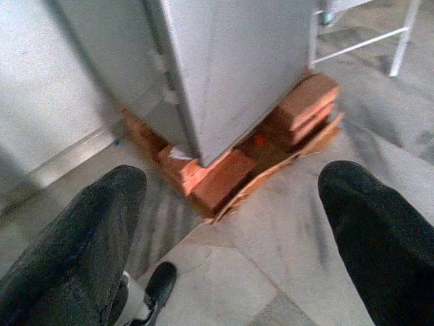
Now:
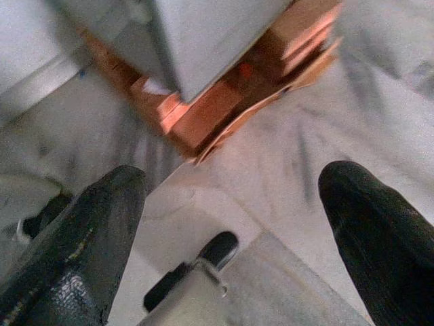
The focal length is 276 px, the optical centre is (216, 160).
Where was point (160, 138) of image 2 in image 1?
[181, 200]
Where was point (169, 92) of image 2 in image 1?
[191, 157]
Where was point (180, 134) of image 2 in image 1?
[199, 195]
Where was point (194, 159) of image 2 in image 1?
[211, 219]
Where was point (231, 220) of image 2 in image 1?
[246, 281]
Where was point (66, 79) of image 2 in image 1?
[103, 147]
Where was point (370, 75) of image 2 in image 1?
[374, 143]
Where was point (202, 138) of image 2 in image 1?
[219, 199]
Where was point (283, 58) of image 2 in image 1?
[291, 129]
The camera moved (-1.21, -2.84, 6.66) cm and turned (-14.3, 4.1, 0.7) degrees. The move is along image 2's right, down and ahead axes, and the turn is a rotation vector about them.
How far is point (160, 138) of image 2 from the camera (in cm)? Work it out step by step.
Match in image 1: (181, 200)
Lens distortion: small
Corrected for the turn = (181, 200) rotated by (14.3, -4.1, -0.7) degrees = (161, 131)
Disparity in y = 131 - 138 = -7 px, too small to triangulate
Estimated depth: about 80.8 cm
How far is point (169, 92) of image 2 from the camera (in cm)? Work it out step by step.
Match in image 1: (191, 157)
Lens distortion: small
Corrected for the turn = (191, 157) rotated by (14.3, -4.1, -0.7) degrees = (169, 87)
Disparity in y = 87 - 92 = -5 px, too small to triangulate
Estimated depth: about 61.6 cm
